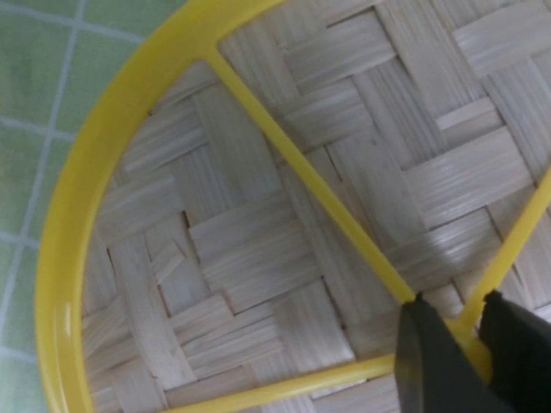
Find out if pixel (540, 367) is farther than 20 centimetres from the camera
no

Pixel (22, 373) is how far from the camera? [cm] No need to be exact. Digits only.
19

Quick one: depth of pixel (130, 210)? [cm] No need to be exact. Digits only.
17

Looking at this photo, what's the depth of pixel (42, 136)? [cm] No need to be exact. Digits only.
19

